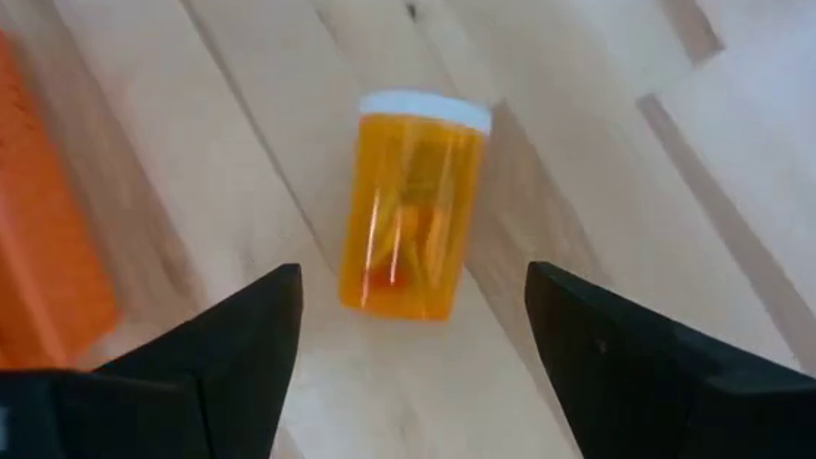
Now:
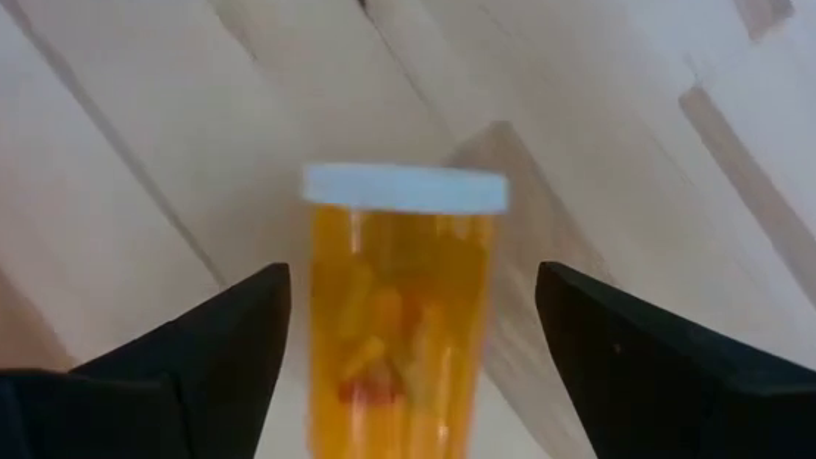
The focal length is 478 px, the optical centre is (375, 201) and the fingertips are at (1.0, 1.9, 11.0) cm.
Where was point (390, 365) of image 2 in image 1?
[403, 254]
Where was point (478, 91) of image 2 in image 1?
[489, 79]
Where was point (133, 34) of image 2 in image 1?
[259, 22]
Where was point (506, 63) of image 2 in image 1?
[510, 62]
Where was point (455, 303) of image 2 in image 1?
[454, 214]
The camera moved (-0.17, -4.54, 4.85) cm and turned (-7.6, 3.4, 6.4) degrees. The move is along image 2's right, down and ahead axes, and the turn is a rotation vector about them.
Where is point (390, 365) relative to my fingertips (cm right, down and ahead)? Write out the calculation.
In image 1: (403, 254)
Lens distortion: small
Without the rotation = (403, 254) rotated by (7.6, -3.4, -6.4) degrees = (377, 189)
Parallax in y = 189 − 365 = -176 px
Pixels from centre = 189 − 201 = -12 px
Depth = (focal length × move down − pixels from centre × move ahead) / parallax = (478 × (-4.54) − (-12) × 4.85) / (-176) = (-2170.12 − (-58.2)) / (-176) = -2111.92 / (-176) = 12.0 cm
Right of the camera = (x − centre x) × depth / focal length = (390 − 375) × 12.0 / 478 = 0.4 cm
Down from the camera = (y − centre y) × depth / focal length = (365 − 201) × 12.0 / 478 = 4.1 cm
Offset = (right, down, depth) − fingertips = (0.4, 4.1, 12.0) − (1.0, 1.9, 11.0) = (-0.6, 2.2, 1.0) cm
Between the fingers? no
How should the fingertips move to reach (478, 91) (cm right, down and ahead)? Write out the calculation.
In image 1: (489, 79)
Lens distortion: small
Without the rotation = (489, 79) rotated by (7.6, -3.4, -6.4) degrees = (446, 0)
Parallax in y = 0 − 91 = -91 px
Pixels from centre = 0 − 201 = -201 px
Depth = (focal length × move down − pixels from centre × move ahead) / parallax = (478 × (-4.54) − (-201) × 4.85) / (-91) = (-2170.12 − (-974.85)) / (-91) = -1195.27 / (-91) = 13.1 cm
Right of the camera = (x − centre x) × depth / focal length = (478 − 375) × 13.1 / 478 = 2.8 cm
Down from the camera = (y − centre y) × depth / focal length = (91 − 201) × 13.1 / 478 = -3.0 cm
Offset = (right, down, depth) − fingertips = (2.8, -3.0, 13.1) − (1.0, 1.9, 11.0) = (1.8, -4.9, 2.1) cm
Between the fingers? no
